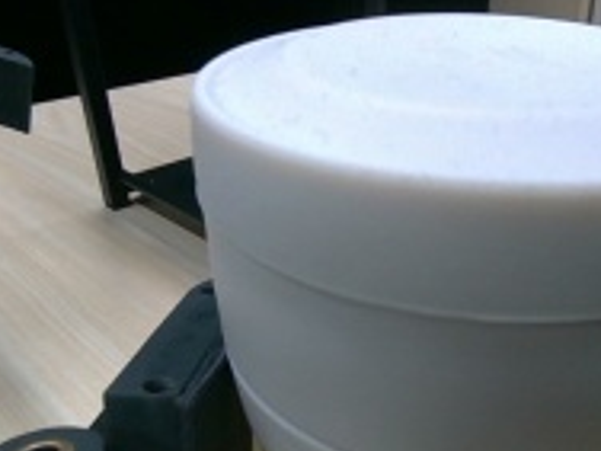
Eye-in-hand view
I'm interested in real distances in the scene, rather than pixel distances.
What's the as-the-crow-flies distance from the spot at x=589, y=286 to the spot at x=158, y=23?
50.9 in
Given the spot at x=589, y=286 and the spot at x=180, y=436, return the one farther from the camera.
the spot at x=180, y=436
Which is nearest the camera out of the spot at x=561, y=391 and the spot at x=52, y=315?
the spot at x=561, y=391
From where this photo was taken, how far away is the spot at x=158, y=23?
49.7 in
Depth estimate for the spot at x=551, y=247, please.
1.6 in
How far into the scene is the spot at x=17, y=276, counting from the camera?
14.4 in
